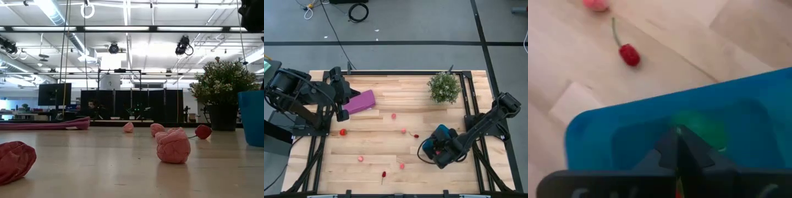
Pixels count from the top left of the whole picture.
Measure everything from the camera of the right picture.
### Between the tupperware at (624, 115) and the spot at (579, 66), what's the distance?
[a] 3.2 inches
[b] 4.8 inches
a

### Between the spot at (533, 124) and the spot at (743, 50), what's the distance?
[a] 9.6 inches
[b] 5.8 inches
a

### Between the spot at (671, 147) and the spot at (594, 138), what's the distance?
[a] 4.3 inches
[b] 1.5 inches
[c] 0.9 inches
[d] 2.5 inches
a

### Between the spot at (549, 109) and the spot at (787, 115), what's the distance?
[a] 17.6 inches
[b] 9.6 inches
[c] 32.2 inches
b

